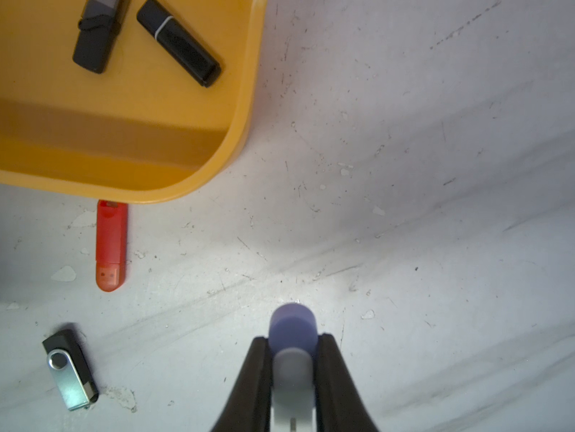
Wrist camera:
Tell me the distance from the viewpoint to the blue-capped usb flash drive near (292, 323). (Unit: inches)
3.3 inches.
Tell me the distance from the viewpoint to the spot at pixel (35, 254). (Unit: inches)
7.1 inches.
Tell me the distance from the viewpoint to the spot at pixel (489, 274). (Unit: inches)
7.1 inches.
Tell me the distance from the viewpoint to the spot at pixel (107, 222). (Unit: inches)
6.6 inches.
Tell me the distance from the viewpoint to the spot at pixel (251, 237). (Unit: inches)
7.0 inches.
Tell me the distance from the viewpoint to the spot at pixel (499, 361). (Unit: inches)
7.4 inches.
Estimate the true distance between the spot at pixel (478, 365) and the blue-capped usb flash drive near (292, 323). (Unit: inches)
7.6 inches.
